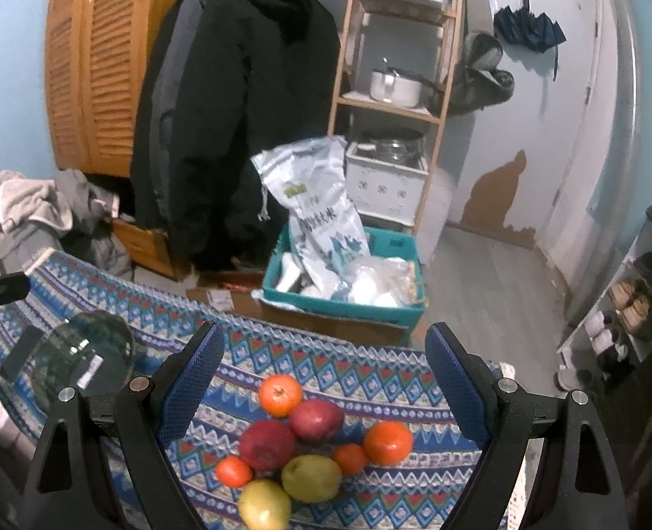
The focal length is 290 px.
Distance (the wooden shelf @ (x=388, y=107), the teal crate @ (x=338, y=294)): 48.8 centimetres
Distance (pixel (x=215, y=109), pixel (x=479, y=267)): 135.3 centimetres
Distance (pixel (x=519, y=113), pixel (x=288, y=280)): 145.5 centimetres
